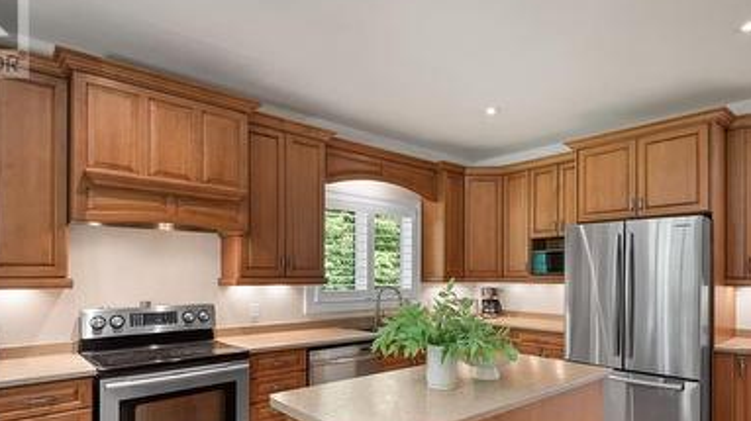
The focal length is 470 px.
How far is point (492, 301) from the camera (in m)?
5.328
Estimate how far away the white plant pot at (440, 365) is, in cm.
199.9
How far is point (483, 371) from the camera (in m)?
2.160
